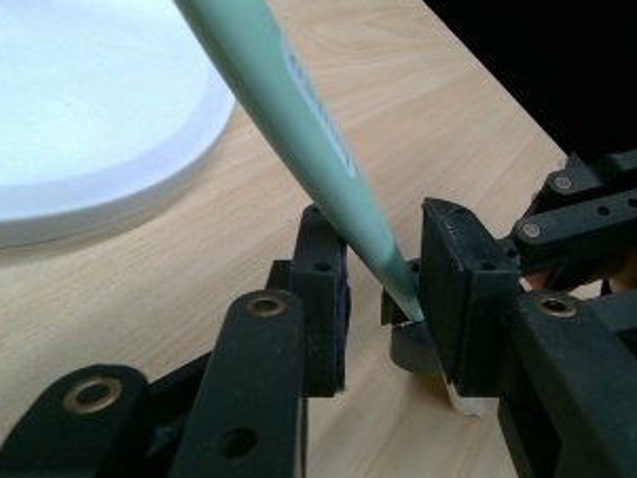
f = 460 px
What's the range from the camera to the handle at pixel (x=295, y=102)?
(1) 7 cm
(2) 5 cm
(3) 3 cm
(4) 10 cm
(1)
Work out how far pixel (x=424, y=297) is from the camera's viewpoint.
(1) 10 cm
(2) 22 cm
(1)
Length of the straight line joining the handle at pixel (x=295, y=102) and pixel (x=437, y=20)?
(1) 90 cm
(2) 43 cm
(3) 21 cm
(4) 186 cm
(2)
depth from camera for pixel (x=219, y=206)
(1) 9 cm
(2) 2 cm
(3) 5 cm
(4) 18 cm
(4)
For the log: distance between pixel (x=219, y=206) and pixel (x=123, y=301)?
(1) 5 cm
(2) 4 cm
(1)
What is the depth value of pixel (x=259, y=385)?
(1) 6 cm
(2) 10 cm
(1)
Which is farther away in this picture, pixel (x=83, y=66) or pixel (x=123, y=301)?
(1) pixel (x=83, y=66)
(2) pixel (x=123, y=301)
(1)
